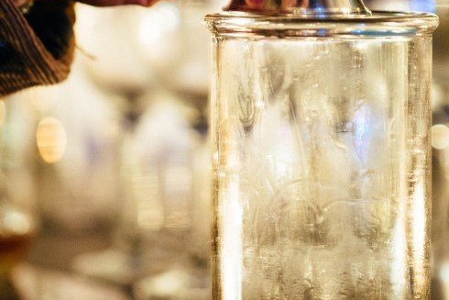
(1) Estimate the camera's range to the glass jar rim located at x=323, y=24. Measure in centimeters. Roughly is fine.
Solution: 76cm
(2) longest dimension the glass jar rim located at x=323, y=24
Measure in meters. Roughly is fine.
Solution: 0.09m
